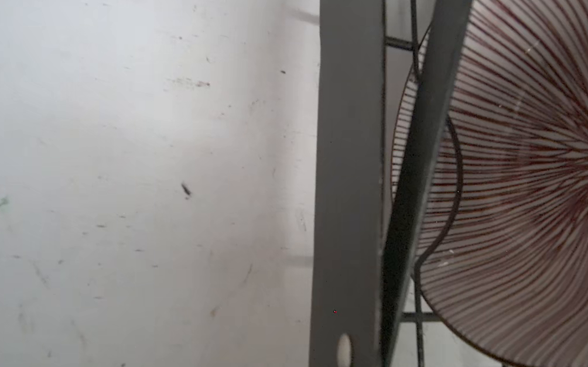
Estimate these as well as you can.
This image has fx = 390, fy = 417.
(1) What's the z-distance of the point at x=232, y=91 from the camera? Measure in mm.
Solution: 150 millimeters
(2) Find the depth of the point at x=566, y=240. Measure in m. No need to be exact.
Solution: 0.12 meters
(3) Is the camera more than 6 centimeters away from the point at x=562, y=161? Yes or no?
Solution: yes
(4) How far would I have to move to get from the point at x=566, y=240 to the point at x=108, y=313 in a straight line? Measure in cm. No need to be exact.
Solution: 14 centimeters
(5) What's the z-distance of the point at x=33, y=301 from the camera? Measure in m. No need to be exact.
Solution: 0.12 meters
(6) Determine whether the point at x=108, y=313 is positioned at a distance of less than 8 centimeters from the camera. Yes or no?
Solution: no
